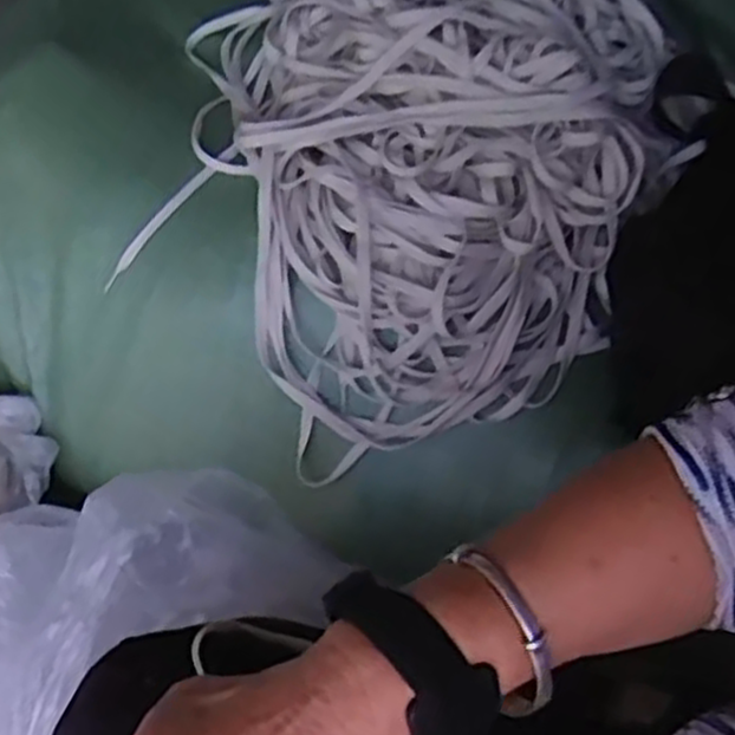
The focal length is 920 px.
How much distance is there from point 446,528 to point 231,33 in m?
0.426

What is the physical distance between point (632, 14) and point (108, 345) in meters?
0.449

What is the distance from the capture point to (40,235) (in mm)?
665

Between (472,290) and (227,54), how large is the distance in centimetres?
29.8

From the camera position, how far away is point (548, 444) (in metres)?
0.610

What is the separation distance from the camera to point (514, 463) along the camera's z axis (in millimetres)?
612

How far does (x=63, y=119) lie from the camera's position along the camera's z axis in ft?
2.228

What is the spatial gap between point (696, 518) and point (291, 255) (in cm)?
35.1

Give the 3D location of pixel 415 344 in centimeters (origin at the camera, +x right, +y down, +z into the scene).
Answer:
(3.0, -1.4, 60.7)

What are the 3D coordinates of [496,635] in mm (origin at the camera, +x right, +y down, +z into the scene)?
(44, 93, 319)

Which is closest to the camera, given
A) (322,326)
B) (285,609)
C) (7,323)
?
(285,609)

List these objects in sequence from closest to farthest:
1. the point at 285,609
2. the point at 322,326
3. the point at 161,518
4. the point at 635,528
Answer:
the point at 635,528, the point at 161,518, the point at 285,609, the point at 322,326

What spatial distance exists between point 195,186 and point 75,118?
4.55 inches

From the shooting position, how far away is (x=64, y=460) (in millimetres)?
716

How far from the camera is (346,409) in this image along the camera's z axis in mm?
626

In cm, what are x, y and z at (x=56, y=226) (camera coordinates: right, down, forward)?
(-22.9, -10.4, 66.4)

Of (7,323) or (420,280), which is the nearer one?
(420,280)

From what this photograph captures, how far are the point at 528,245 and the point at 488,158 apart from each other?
0.229 ft

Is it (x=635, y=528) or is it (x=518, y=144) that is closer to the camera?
(x=635, y=528)

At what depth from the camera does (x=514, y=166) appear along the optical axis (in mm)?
619

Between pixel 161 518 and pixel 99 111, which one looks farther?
pixel 99 111

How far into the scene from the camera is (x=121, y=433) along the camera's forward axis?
68.0 cm

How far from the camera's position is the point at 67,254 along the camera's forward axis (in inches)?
26.12
